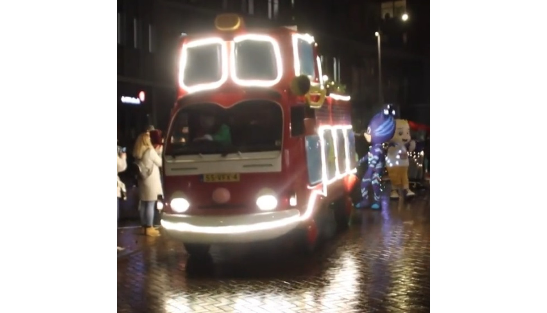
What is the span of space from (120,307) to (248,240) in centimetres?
166

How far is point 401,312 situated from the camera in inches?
239

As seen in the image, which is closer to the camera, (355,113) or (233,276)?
(233,276)

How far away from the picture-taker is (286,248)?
893 centimetres

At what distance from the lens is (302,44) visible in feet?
28.5

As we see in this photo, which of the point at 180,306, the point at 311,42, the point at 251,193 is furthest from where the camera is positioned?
the point at 311,42

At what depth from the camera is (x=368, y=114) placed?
18.5 meters

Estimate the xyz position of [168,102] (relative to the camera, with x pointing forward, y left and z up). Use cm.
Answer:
(919, 139, 72)

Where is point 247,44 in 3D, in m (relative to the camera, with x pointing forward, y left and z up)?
(8.15, 0.30, 1.31)

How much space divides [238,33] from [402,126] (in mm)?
6380

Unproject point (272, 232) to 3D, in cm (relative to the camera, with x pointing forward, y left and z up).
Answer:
(760, 1, -84)

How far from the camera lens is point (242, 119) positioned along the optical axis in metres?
7.84

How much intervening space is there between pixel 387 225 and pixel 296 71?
3.67 metres

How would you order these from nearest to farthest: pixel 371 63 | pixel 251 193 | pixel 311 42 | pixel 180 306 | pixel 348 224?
pixel 180 306 → pixel 251 193 → pixel 311 42 → pixel 348 224 → pixel 371 63

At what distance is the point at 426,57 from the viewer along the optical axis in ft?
24.7

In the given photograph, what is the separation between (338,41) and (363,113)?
2.91 metres

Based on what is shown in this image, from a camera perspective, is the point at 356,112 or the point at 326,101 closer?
the point at 326,101

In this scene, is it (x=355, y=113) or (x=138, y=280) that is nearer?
(x=138, y=280)

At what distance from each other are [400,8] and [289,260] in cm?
786

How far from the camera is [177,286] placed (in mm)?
7207

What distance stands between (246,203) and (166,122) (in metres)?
2.25

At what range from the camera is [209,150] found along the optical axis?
7805mm

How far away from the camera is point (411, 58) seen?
13.5 meters
